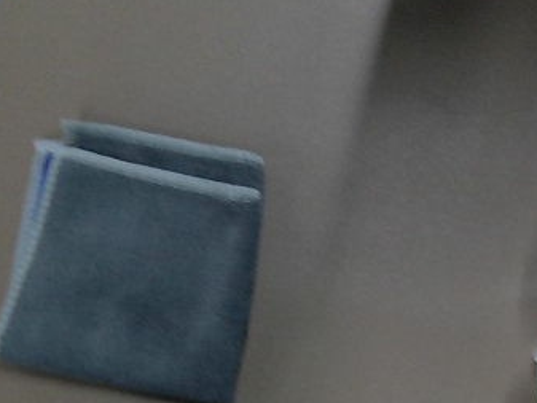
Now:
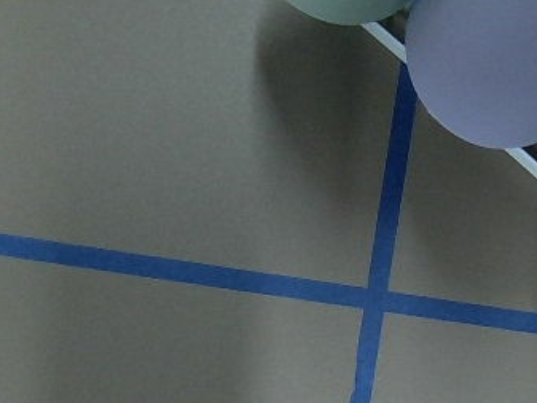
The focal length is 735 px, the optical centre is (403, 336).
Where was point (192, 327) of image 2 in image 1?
out of view
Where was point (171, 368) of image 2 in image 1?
out of view
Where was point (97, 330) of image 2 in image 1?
out of view
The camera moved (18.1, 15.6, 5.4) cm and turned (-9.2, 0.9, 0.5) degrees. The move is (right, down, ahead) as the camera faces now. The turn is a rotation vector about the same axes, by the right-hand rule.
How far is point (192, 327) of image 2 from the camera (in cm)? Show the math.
Same point in image 1: out of view, so can't triangulate
Depth by eye ≈ 35.0 cm
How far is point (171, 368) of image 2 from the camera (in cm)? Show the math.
Same point in image 1: out of view, so can't triangulate
Depth by eye ≈ 35.0 cm
